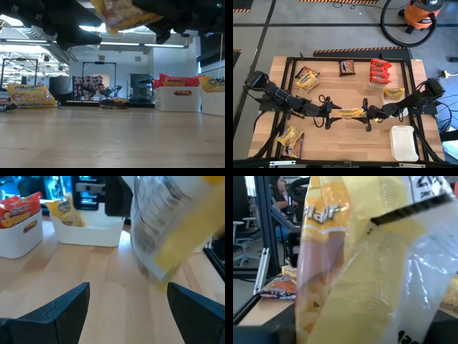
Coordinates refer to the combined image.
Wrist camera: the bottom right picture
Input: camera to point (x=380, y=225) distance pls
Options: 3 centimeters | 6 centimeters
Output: 6 centimeters
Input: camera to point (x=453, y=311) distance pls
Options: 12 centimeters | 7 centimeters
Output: 7 centimeters
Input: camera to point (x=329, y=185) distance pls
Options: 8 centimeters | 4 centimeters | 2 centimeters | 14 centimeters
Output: 8 centimeters
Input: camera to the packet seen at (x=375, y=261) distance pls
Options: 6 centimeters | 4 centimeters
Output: 6 centimeters
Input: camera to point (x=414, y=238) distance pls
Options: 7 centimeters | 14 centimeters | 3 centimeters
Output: 7 centimeters
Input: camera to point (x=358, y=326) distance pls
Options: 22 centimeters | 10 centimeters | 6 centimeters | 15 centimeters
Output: 6 centimeters
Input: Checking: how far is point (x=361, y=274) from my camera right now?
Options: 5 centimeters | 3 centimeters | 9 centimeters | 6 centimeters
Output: 6 centimeters
